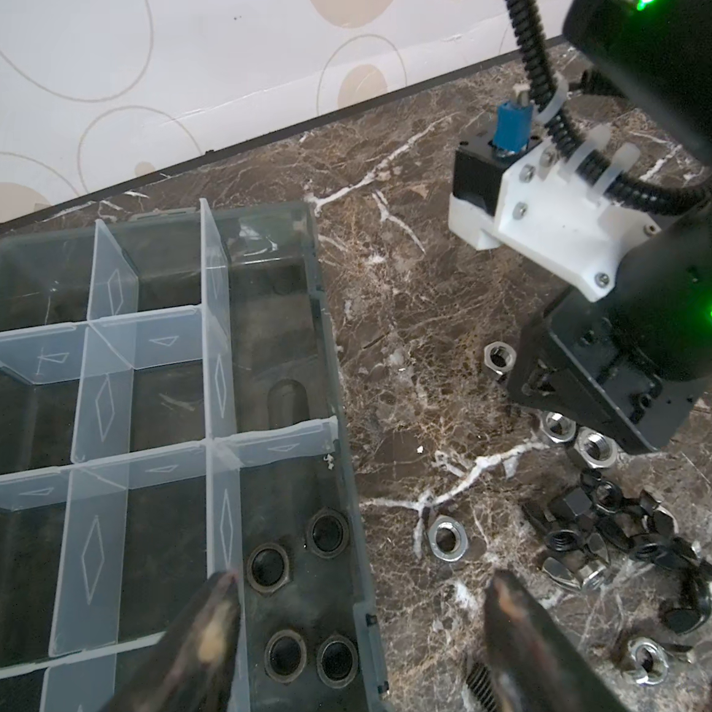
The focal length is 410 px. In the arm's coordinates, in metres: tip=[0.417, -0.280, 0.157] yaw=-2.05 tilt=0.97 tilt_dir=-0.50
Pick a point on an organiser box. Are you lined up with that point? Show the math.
Organiser box: at (352, 504)
Going straight down, the gripper lands at: (357, 597)
Gap right in the picture ~ -0.002 m
Gap up in the picture ~ 0.037 m
Picture right, in the arm's axes = (cos(yaw), sin(yaw)) = (cos(-2.05), sin(-2.05)) = (-0.461, -0.887)
Picture up, in the arm's axes = (-sin(yaw), cos(yaw)) = (0.887, -0.461)
Move = gap right * picture right + gap up * picture up = -0.002 * (-0.461, -0.887) + 0.037 * (0.887, -0.461) = (0.034, -0.015) m
Goal = tip + move = (0.417, -0.280) + (0.034, -0.015) = (0.451, -0.295) m
Distance to move = sqrt(0.034**2 + (-0.015)**2) = 0.037 m
Lined up (within 0.02 m)? 0.037 >= 0.02, so no
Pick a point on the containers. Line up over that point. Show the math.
Containers: at (105, 402)
Going straight down, the gripper lands at: (357, 597)
Gap right in the picture ~ -0.138 m
Gap up in the picture ~ 0.090 m
Picture right, in the arm's axes = (cos(yaw), sin(yaw)) = (cos(-2.05), sin(-2.05)) = (-0.461, -0.887)
Picture up, in the arm's axes = (-sin(yaw), cos(yaw)) = (0.887, -0.461)
Move = gap right * picture right + gap up * picture up = -0.138 * (-0.461, -0.887) + 0.090 * (0.887, -0.461) = (0.143, 0.081) m
Goal = tip + move = (0.417, -0.280) + (0.143, 0.081) = (0.560, -0.199) m
Distance to move = sqrt(0.143**2 + 0.081**2) = 0.164 m
Already lined up (within 0.02 m)? 0.164 >= 0.02, so no
